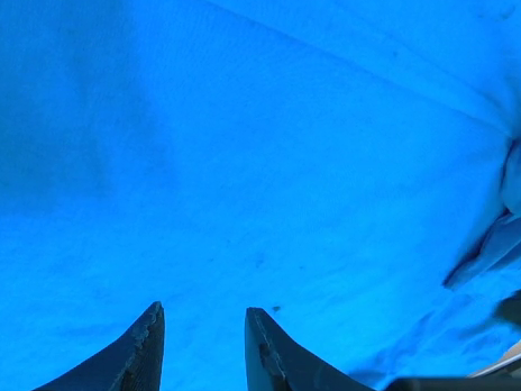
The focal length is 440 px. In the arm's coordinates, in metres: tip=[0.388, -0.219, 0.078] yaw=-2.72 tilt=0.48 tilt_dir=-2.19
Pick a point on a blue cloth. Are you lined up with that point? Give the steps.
Blue cloth: pixel (341, 156)
Spot straight below the gripper: (149, 219)
Offset right in the picture ≈ 0.100 m
Offset up in the picture ≈ 0.013 m
Picture right, in the arm's axes = (cos(yaw), sin(yaw)) = (cos(-2.72), sin(-2.72)) = (-0.912, -0.409)
Picture up, in the arm's axes = (-sin(yaw), cos(yaw)) = (0.409, -0.912)
Move = offset right × picture right + offset up × picture up = 0.100 × (-0.912, -0.409) + 0.013 × (0.409, -0.912) = (-0.086, -0.053) m
Goal = tip + move = (0.388, -0.219) + (-0.086, -0.053) = (0.302, -0.272) m
Distance to move = √((-0.086)² + (-0.053)²) = 0.101 m
Lined up (within 0.02 m)? 0.101 ≥ 0.02, so no
